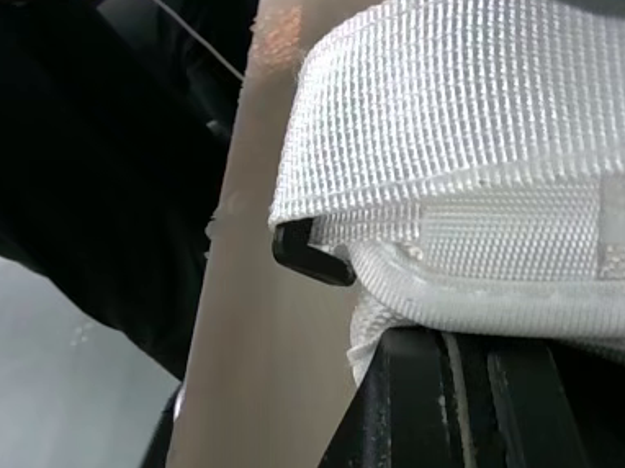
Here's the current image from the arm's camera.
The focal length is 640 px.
Operator: Give the depth of the point at (490, 130) relative to the camera. Answer in inches.
Robot: 2.6 inches
Operator: Which is the more faraway one, the point at (256, 81) or the point at (609, 238)?
Robot: The point at (256, 81)
Operator: Checking: how far is the point at (509, 205) from my camera right now in inches?
Robot: 2.6 inches
Operator: The point at (359, 328) and the point at (571, 223): which one is nearer to the camera?
Robot: The point at (571, 223)
